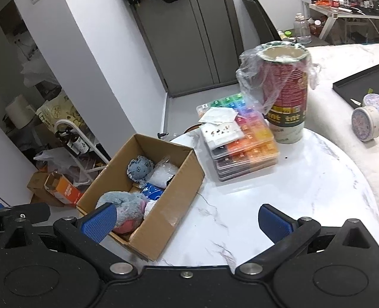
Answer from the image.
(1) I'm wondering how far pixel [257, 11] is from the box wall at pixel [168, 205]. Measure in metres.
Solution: ~1.395 metres.
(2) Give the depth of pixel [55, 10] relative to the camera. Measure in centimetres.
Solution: ~66.3 centimetres.
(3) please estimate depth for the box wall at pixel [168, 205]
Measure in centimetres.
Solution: ~35.8 centimetres.
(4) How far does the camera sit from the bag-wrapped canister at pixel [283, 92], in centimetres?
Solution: ~36.7 centimetres.
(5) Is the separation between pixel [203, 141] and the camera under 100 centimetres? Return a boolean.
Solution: True
